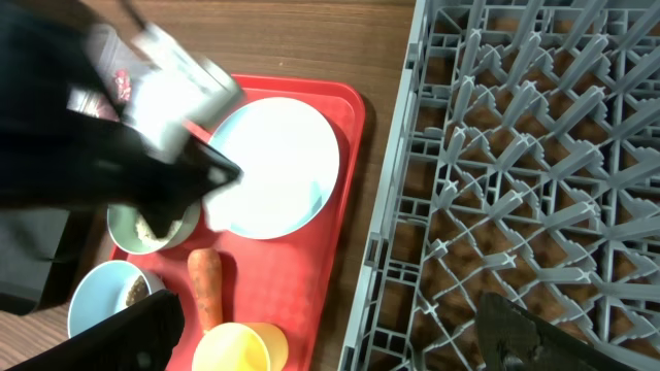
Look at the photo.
sideways offset of the red plastic tray at 275,269 from fingertips:
left: 0.062 m
the orange carrot at 204,267 z-depth:
0.383 m
forward gap from the jaw tips along the tool axis to the red plastic tray at 275,269:
0.250 m
the orange carrot at 204,267 horizontal offset from tool tip:
left: 0.142 m
